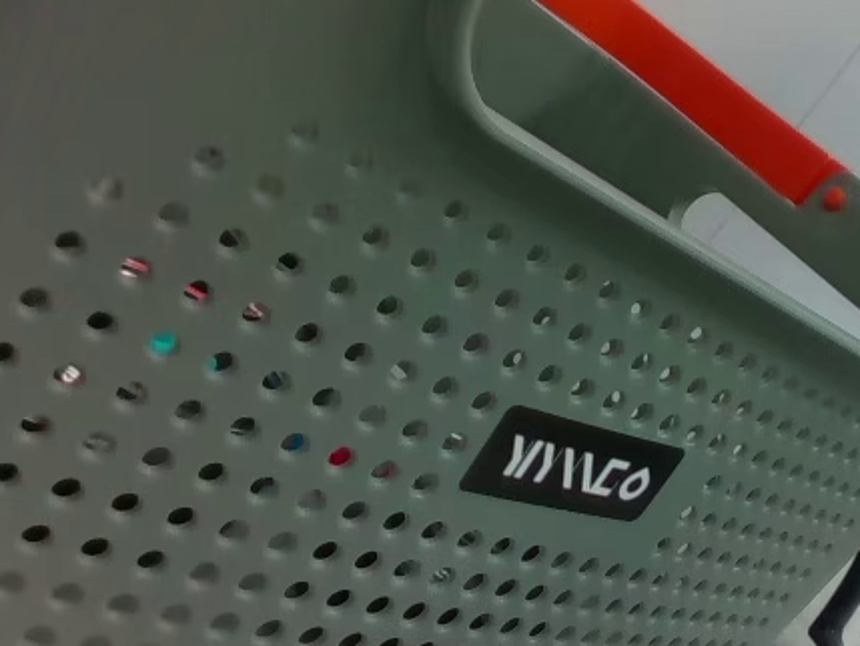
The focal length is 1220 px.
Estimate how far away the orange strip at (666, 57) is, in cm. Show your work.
Actual size ~ 2.2 cm
Opposite edges: (648, 82), (681, 40)
Apparent size = sqrt((681 - 648)**2 + (82 - 40)**2) = 53 px
Distance from the camera = focal length * actual size / apparent size = 1220 * 2.2 / 53 = 50.6 cm
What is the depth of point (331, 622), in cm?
24.7
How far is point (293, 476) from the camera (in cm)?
21.8
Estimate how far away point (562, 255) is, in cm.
21.8
